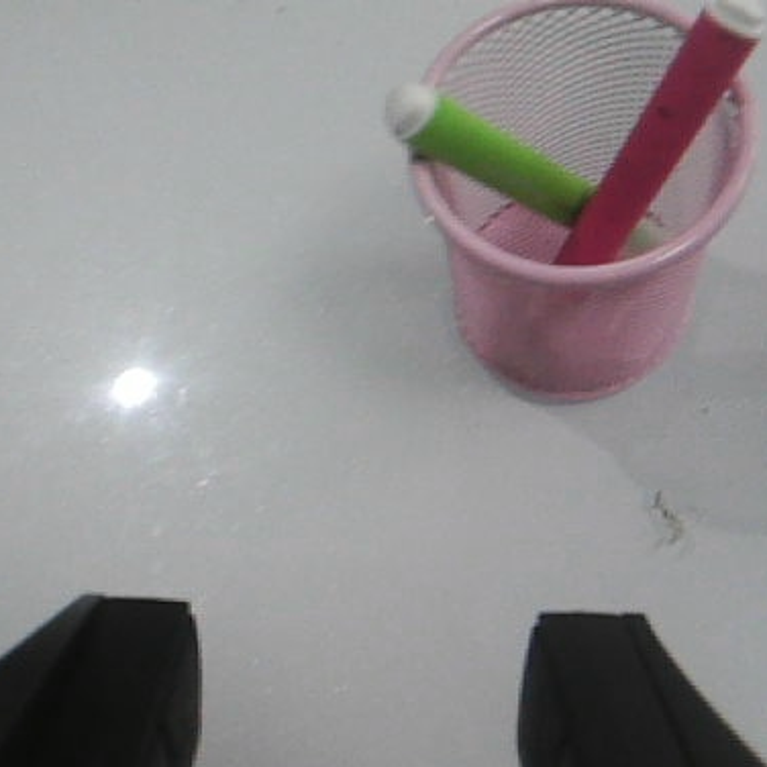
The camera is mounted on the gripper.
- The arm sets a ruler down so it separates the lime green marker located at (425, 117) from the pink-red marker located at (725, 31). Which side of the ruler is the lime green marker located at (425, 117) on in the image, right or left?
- left
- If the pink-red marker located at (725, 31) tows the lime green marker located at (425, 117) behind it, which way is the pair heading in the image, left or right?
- right
